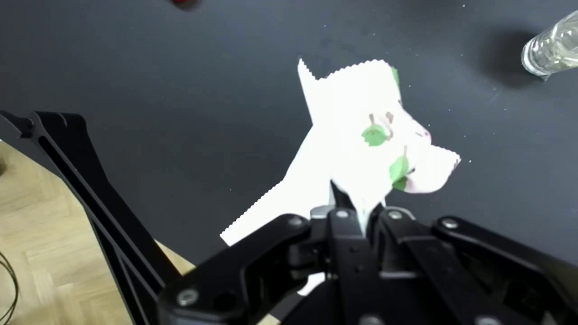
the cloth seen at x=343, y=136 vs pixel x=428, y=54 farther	Pixel x=428, y=54
